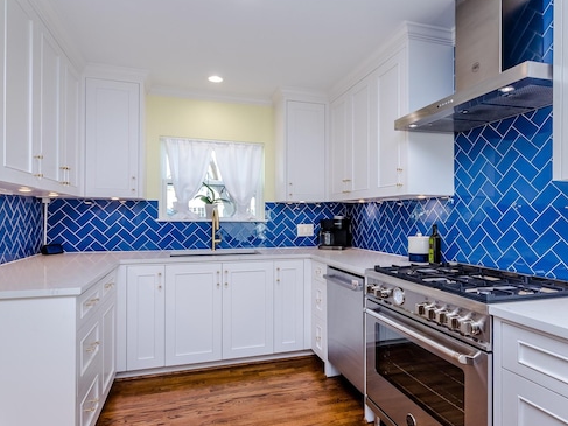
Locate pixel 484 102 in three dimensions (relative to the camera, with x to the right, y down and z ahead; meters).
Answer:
(0.95, -0.52, 1.73)

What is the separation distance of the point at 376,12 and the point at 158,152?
2.33 metres

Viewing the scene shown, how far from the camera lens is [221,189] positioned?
12.5ft

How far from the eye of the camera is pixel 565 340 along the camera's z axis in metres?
1.10

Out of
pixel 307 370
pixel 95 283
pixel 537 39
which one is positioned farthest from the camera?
pixel 307 370

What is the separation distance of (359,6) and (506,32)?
0.79 m

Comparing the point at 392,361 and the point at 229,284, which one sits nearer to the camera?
the point at 392,361

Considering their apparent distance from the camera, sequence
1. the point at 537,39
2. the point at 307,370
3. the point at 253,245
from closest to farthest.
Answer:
the point at 537,39 < the point at 307,370 < the point at 253,245

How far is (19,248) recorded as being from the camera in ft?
9.26

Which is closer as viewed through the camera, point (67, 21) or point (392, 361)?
point (392, 361)

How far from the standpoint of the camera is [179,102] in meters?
3.66

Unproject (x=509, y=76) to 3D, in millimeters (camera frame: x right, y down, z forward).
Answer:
(920, -557, 1482)

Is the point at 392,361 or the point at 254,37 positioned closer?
the point at 392,361

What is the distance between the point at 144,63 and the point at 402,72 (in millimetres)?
1965

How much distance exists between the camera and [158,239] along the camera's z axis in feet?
11.7

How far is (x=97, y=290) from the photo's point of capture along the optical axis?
88.2 inches

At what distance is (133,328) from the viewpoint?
116 inches

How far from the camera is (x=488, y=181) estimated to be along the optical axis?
213 centimetres

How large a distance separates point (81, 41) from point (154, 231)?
5.32 feet

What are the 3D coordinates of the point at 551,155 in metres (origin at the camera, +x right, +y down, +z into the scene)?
(1.28, -0.27, 1.72)

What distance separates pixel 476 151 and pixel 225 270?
204cm

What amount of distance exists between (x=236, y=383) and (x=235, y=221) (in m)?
1.49

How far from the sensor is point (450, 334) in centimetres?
155
